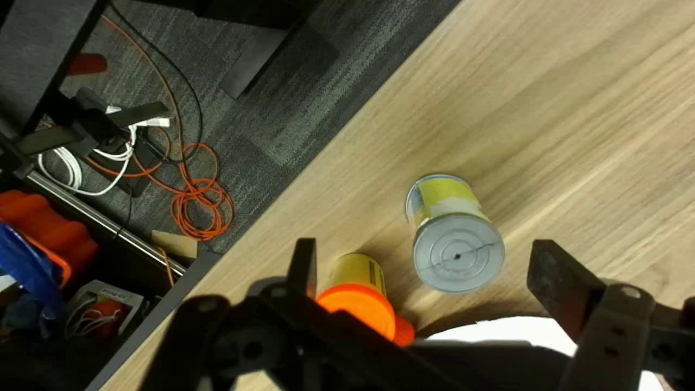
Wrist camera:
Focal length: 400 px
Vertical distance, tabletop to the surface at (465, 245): 2.5in
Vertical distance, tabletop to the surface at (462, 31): 0.0in
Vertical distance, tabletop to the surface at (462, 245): 2.5in
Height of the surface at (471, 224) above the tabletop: 2.5in
